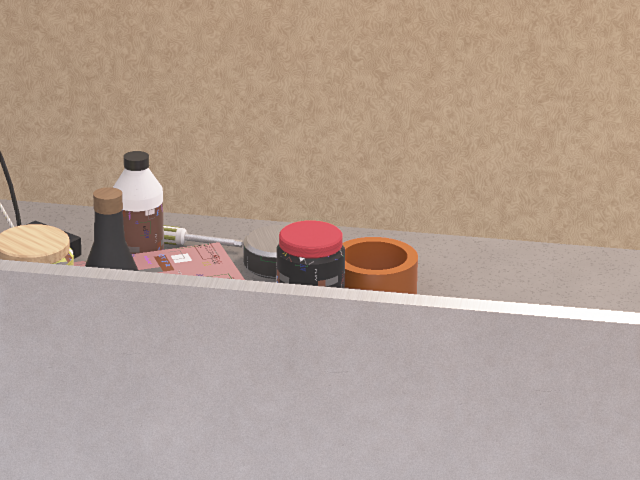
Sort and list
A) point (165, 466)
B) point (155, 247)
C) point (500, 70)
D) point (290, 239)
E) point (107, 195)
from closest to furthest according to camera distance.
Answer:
point (165, 466)
point (107, 195)
point (290, 239)
point (155, 247)
point (500, 70)

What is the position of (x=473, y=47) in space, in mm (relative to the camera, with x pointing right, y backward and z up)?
(204, -2750, 256)

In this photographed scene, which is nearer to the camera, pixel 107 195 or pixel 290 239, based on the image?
pixel 107 195

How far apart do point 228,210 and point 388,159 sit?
245mm

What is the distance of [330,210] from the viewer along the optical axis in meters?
2.89

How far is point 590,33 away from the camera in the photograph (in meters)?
2.72

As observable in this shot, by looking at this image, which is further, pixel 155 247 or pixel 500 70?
pixel 500 70

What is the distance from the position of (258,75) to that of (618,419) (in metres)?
1.17

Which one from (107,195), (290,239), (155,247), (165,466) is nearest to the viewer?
(165,466)

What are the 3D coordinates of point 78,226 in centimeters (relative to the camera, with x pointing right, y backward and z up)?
(-30.2, -258.6, 1.7)

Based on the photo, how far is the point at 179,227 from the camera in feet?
8.34

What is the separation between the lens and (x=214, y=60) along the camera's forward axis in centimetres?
281.8

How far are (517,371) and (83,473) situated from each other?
0.41 meters

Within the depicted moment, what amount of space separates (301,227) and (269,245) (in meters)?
0.13

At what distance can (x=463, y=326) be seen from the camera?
5.758ft

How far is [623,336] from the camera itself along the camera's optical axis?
1735 millimetres

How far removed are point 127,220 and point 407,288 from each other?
34.0 centimetres

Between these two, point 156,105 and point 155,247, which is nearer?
point 155,247

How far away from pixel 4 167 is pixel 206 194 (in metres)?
0.54

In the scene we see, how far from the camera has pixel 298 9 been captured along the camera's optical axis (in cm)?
276.7

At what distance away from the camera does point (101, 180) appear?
2925 mm

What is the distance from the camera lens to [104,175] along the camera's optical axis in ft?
9.58

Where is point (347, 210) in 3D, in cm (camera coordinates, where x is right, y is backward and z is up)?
(3.8, -288.3, 4.1)
